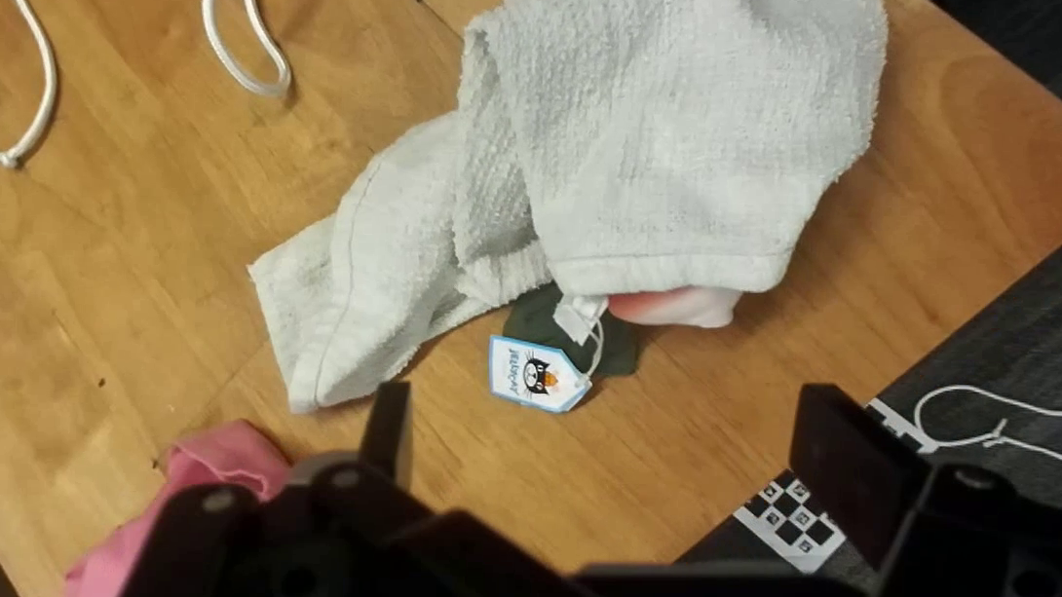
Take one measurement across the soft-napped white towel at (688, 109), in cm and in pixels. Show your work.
Real size ≈ 23.1 cm
Edges: (342, 201), (883, 58)
Apparent size = √((883 - 342)² + (201 - 58)²) = 560 px
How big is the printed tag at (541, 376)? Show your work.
Real size ≈ 5.1 cm
Edges: (489, 364), (588, 388)
Apparent size = √((588 - 489)² + (388 - 364)²) = 102 px
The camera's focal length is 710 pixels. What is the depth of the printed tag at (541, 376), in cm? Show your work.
Depth = focal length · real size / apparent size = 710 · 5.1 / 102 = 35.5 cm
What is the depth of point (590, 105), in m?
0.275
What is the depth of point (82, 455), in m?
0.456
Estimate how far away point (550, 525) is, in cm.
35.3
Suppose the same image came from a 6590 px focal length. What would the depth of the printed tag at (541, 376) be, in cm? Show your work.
Depth = focal length · real size / apparent size = 6590 · 5.1 / 102 = 329.5 cm
